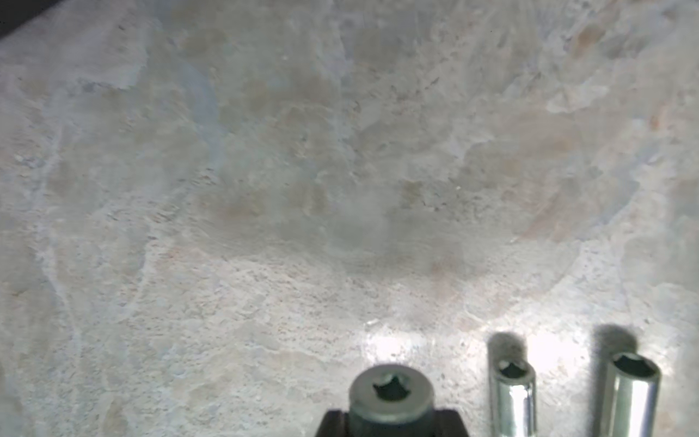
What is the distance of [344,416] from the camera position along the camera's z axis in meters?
0.091

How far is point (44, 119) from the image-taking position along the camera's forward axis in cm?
15.6

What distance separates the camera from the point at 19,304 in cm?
18.5

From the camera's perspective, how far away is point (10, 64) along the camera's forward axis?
154mm

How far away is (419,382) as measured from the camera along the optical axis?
0.077 m

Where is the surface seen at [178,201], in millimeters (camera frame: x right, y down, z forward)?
(-64, -6, 149)

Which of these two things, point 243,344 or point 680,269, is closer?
point 680,269

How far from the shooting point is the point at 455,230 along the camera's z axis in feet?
0.399

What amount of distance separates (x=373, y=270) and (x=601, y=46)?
0.318ft

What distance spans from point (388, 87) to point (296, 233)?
0.059 m

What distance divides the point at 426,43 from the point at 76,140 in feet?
0.449

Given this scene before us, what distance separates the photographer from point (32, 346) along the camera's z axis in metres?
0.190

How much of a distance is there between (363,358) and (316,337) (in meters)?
0.020

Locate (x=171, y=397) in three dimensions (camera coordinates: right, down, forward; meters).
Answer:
(-0.079, 0.075, 0.175)

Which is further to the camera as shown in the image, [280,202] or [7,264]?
[7,264]

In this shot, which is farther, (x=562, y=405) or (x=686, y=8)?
(x=562, y=405)

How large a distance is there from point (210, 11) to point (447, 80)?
8.1cm

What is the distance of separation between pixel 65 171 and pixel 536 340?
0.190 meters

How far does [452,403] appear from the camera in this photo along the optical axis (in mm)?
138

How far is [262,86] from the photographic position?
129mm

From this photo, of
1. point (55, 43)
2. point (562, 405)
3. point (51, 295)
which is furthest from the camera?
point (51, 295)

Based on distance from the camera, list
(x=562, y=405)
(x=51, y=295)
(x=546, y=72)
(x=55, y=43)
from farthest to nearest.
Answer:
(x=51, y=295) > (x=55, y=43) > (x=562, y=405) > (x=546, y=72)

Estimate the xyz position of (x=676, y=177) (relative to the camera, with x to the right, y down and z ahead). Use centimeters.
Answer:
(9.9, -1.2, 9.9)
